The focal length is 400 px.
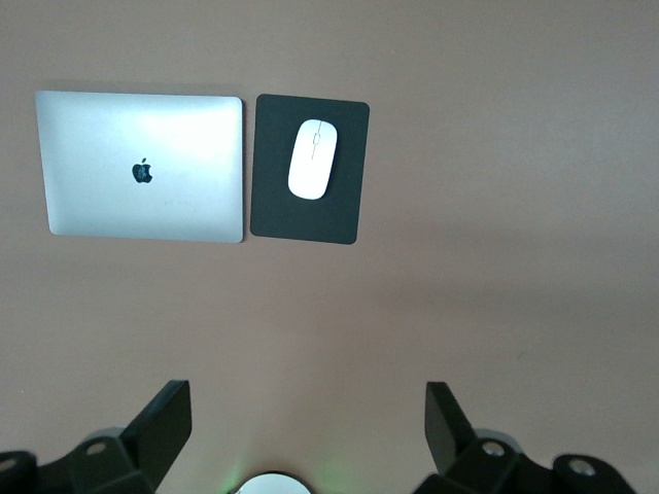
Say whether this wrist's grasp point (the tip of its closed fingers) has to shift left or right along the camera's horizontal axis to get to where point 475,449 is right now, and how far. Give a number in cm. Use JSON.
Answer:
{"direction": "right", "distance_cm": 4.9}

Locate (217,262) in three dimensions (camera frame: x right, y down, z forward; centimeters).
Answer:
(-18.0, 1.8, 62.4)

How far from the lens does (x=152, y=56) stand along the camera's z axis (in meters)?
0.564

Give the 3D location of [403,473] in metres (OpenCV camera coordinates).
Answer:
(0.123, 0.390, 0.695)

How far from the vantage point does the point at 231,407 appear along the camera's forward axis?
67.6 cm

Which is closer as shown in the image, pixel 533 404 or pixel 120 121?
pixel 120 121

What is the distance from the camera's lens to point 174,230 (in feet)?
2.007

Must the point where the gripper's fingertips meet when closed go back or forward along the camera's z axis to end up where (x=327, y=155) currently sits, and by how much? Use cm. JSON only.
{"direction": "forward", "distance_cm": 40.3}

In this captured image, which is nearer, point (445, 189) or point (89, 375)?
point (445, 189)

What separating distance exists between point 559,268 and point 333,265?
13.77 inches

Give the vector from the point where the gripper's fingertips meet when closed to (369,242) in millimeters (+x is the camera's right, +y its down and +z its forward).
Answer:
(66, -76, 447)

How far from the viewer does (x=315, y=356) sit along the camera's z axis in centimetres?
65.3

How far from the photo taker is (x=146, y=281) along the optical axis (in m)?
0.634

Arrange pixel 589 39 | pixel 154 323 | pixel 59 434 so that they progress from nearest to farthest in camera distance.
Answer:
pixel 589 39 < pixel 154 323 < pixel 59 434

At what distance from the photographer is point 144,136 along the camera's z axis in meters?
0.582

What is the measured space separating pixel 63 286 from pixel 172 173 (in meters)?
0.266

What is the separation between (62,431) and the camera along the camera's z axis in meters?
0.695

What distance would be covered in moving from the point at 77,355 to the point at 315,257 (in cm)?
43.6

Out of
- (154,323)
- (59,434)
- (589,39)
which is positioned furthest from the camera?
(59,434)

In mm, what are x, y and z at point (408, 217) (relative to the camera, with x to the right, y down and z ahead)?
(114, -51, 602)

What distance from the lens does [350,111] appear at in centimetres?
57.2

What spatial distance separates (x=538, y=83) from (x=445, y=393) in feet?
1.857

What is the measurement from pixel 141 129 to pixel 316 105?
0.259m

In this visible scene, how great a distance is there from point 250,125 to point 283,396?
1.441 feet

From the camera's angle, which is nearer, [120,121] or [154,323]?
[120,121]

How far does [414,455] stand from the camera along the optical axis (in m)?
0.687

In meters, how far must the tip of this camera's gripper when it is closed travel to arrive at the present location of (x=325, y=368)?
0.510
